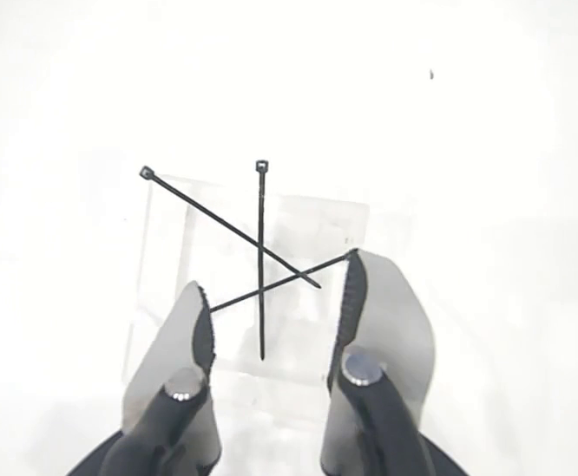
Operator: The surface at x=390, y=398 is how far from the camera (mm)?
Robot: Approximately 79 mm.
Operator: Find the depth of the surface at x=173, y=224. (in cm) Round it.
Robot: About 21 cm.
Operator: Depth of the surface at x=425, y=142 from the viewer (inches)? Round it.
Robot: 8 in from the camera.
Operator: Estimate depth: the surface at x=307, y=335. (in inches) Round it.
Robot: Close to 8 in.
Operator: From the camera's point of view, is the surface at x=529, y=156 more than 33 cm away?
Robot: nope
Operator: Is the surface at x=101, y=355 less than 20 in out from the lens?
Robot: yep
